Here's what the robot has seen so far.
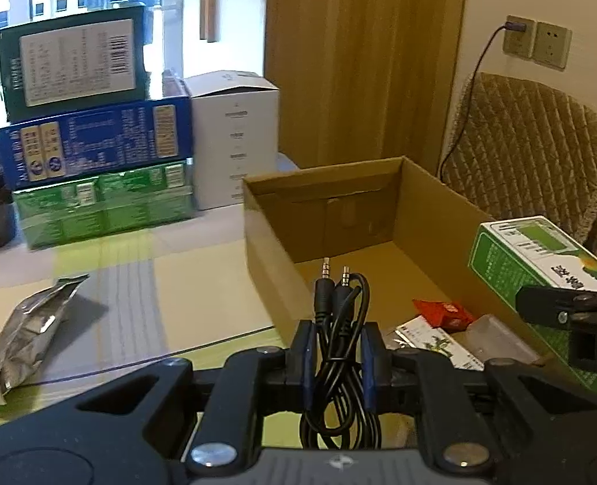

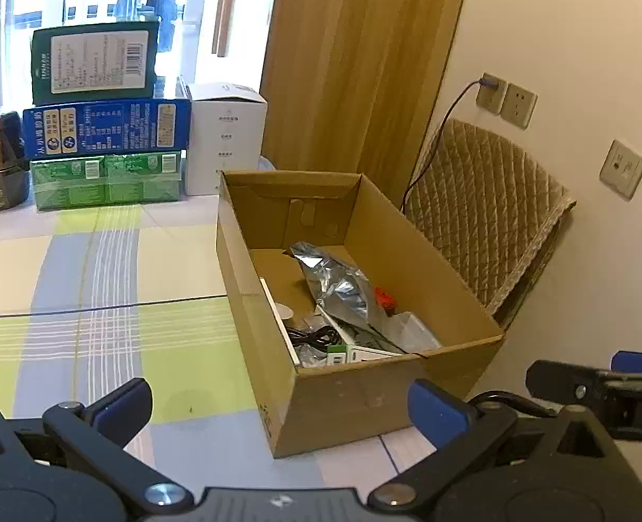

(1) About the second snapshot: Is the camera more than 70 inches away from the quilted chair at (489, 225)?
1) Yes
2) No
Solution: 2)
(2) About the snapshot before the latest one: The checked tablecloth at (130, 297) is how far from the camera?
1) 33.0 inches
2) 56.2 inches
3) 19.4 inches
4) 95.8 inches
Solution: 3)
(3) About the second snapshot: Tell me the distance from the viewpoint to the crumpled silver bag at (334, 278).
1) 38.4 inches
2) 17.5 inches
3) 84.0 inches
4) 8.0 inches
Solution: 2)
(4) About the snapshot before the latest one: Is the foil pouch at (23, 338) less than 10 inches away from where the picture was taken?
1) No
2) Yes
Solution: 1)
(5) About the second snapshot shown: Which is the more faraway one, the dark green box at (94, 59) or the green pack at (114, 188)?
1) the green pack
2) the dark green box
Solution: 1)
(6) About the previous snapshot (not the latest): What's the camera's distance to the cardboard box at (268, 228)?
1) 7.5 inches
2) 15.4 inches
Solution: 2)
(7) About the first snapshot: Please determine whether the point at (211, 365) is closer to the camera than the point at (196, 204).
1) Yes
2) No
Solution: 1)
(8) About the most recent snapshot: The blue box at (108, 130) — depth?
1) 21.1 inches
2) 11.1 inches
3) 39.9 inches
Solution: 1)
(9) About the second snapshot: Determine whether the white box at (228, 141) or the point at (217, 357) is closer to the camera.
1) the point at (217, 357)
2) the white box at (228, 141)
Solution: 1)
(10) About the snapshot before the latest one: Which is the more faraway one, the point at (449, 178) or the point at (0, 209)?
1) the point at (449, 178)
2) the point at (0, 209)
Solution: 1)
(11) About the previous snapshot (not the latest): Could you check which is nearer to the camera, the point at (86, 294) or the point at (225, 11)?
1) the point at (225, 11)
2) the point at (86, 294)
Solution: 2)
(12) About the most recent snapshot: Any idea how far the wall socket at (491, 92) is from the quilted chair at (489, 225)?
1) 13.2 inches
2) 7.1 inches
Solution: 1)
